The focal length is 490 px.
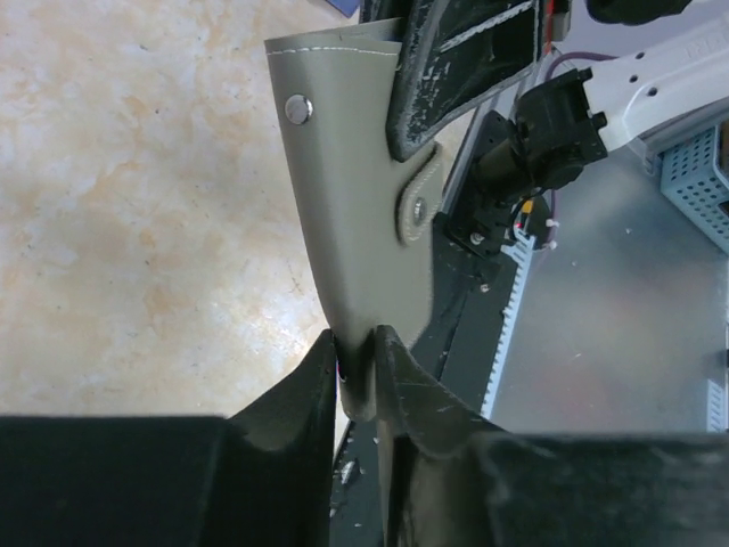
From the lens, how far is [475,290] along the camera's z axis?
1.655 ft

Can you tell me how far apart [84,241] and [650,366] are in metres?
0.637

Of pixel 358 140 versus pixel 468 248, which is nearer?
pixel 358 140

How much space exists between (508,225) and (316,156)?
18.07 inches

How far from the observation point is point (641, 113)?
409mm

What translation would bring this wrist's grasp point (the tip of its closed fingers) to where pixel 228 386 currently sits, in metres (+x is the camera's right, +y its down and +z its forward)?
(-0.099, 0.065, 0.214)

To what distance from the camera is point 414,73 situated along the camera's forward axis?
146mm

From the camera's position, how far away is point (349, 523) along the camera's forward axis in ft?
1.234

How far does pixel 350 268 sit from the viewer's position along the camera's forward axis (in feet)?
0.444

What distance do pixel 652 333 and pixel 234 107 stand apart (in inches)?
22.67

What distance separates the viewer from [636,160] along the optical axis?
749mm

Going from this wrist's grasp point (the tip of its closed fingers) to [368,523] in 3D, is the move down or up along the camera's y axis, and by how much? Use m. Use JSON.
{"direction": "down", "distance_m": 0.176}

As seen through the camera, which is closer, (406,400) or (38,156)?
(406,400)

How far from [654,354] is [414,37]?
0.625m

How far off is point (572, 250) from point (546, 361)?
15.8 cm

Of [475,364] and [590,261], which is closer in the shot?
[475,364]

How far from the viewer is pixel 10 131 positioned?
0.338 m

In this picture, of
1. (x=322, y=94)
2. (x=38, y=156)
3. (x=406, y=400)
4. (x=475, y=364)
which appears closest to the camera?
(x=406, y=400)

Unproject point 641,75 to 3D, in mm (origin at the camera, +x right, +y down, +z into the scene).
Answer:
(229, -163, 405)

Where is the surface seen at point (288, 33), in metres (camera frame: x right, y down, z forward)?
(-0.076, -0.240, 0.490)

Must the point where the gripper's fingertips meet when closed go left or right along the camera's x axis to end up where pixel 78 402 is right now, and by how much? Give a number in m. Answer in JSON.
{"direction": "left", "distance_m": 0.183}

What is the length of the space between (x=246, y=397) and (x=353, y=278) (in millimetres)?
262

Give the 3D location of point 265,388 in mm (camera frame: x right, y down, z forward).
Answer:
(-76, 88, 377)

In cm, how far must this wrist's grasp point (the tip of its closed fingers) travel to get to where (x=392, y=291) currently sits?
1.9

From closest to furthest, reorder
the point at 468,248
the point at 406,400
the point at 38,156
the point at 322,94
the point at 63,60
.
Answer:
the point at 406,400, the point at 322,94, the point at 38,156, the point at 63,60, the point at 468,248

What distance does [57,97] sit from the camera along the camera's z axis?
0.361 m

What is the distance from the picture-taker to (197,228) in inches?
15.18
